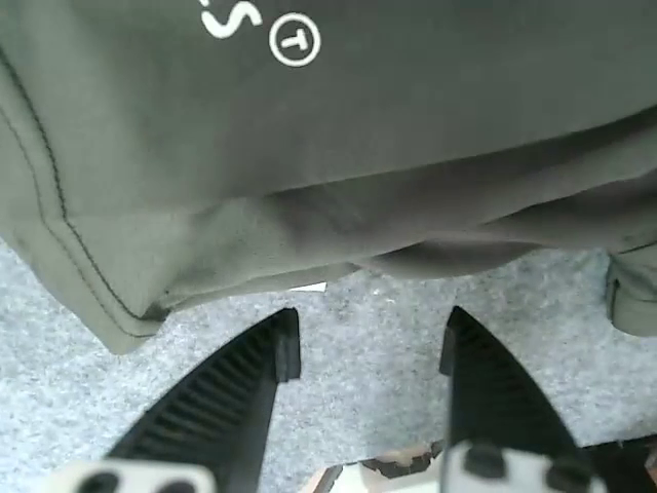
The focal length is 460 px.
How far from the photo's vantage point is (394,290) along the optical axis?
0.586 feet

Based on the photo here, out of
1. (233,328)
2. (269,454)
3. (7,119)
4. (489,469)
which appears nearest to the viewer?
(489,469)

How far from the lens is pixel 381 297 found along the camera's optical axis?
18.0 centimetres

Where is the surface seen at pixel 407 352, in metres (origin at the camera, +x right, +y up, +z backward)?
(0.035, -0.046, -0.201)

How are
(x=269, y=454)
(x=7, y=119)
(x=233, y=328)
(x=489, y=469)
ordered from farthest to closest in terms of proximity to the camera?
(x=269, y=454) → (x=233, y=328) → (x=7, y=119) → (x=489, y=469)

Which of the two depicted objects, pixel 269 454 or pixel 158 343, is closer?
pixel 158 343

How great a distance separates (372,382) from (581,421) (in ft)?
0.42

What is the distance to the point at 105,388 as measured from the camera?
0.20 m

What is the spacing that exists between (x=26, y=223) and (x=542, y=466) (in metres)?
0.14

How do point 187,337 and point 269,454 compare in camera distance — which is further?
point 269,454

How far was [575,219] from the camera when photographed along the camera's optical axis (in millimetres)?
142

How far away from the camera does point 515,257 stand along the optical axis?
0.16 metres

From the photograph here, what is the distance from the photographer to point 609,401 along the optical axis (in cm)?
24.2

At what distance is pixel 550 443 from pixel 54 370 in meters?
0.18

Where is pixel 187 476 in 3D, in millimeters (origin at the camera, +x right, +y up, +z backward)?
(-22, -36, -73)

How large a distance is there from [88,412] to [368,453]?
13.4 centimetres

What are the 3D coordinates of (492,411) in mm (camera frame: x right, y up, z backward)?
(32, -32, -90)

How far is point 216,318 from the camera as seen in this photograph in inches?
7.07

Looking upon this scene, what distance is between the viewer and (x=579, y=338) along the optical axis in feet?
0.68

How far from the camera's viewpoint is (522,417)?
8.8 centimetres

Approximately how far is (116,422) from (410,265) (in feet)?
0.51

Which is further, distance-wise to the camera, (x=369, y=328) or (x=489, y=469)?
(x=369, y=328)

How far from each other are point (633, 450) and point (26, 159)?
1.085 ft
